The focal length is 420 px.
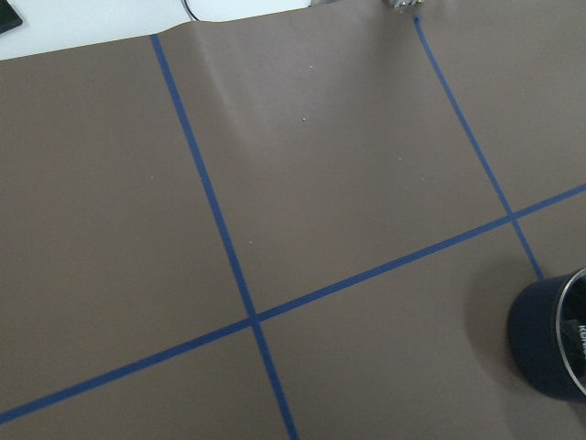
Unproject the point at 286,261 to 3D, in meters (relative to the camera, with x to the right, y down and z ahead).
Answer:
(-0.009, 0.049, 0.523)

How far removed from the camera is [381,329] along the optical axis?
0.528m

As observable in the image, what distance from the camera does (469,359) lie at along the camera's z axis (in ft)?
1.786

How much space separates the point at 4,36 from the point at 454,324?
750 mm

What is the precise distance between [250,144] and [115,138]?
164 millimetres

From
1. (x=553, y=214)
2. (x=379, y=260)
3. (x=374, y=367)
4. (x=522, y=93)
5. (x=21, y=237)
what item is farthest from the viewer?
(x=522, y=93)

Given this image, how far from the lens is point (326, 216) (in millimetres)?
551

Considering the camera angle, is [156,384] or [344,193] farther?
[344,193]

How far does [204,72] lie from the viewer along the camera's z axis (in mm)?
567

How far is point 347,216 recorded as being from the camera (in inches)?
21.97

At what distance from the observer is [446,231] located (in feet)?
1.925

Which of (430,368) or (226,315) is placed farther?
(430,368)

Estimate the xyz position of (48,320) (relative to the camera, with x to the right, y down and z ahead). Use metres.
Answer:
(-0.257, 0.104, 0.446)

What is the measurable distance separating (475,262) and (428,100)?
25.0 centimetres

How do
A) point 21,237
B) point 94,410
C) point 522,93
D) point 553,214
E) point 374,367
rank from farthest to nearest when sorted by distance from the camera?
point 522,93, point 553,214, point 374,367, point 21,237, point 94,410

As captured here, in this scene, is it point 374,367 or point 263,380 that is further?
point 374,367

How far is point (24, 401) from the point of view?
1.385 ft

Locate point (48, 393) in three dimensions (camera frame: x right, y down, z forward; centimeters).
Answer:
(-24.7, 17.4, 42.9)

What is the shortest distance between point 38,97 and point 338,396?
501 mm

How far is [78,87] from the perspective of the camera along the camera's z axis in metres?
0.522

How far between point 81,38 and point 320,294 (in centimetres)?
52.1

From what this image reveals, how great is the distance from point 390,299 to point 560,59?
0.543m

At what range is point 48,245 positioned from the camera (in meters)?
0.466
